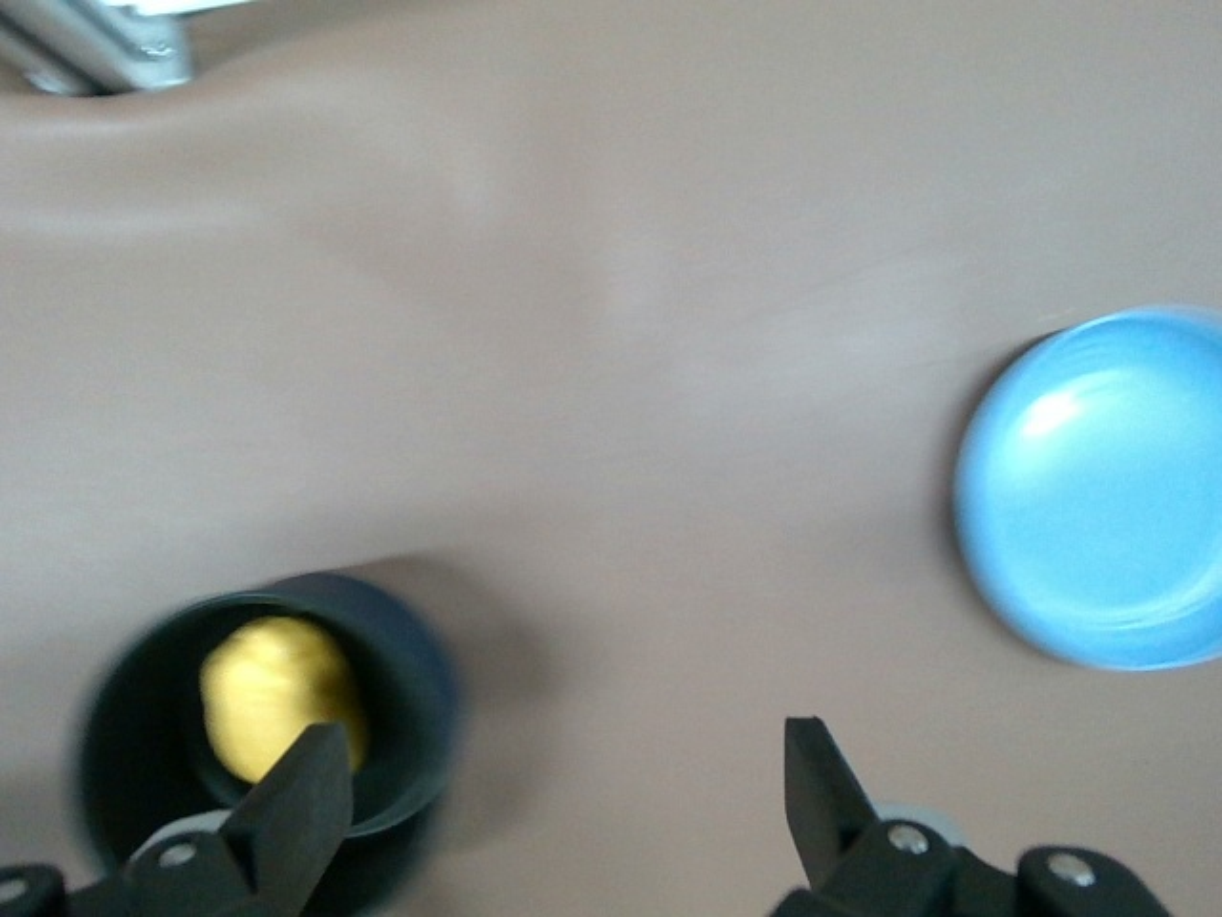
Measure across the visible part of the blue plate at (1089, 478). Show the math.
Real size ≈ 19.5 cm
Edge pixels: (1088, 323), (1088, 663)
Size in pixels = 663 − 323 = 340 px
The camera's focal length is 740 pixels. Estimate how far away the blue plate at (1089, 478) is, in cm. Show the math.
Depth = focal length × real size / size in pixels = 740 × 19.5 / 340 = 42.4 cm
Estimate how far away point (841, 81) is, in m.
0.42
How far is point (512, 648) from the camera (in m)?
0.42
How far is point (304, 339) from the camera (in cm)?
41.1
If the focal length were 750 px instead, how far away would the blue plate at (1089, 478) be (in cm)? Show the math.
Depth = focal length × real size / size in pixels = 750 × 19.5 / 340 = 43.0 cm
